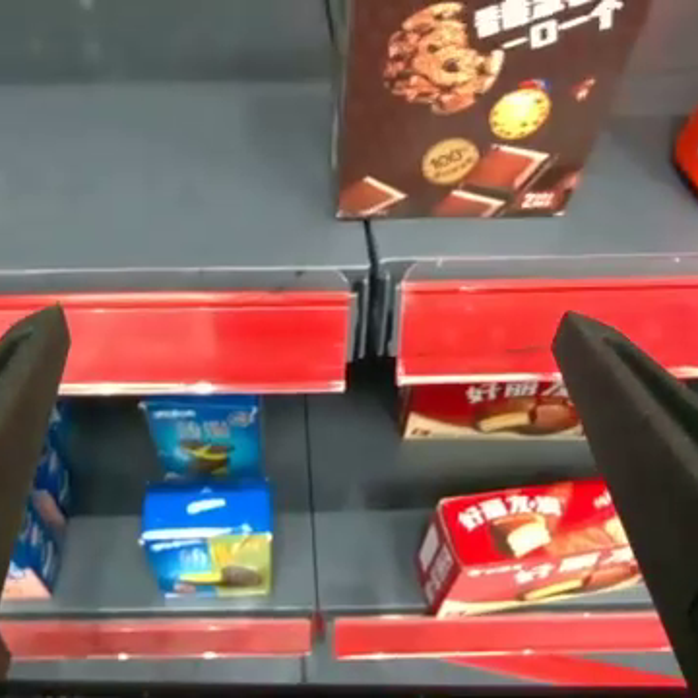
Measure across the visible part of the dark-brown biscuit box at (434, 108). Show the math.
True size ≈ 8.6 cm
Endpoints: (340, 108), (607, 108)
Size in the image = 607 - 340 = 267 px
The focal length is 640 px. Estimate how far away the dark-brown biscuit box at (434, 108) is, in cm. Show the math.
Distance = focal length × true size / size in the image = 640 × 8.6 / 267 = 20.6 cm
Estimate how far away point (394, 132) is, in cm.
21.0
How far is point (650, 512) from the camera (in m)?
0.094
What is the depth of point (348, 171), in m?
0.222
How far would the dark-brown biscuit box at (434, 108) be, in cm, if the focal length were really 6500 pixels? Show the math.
Distance = focal length × true size / size in the image = 6500 × 8.6 / 267 = 209.4 cm
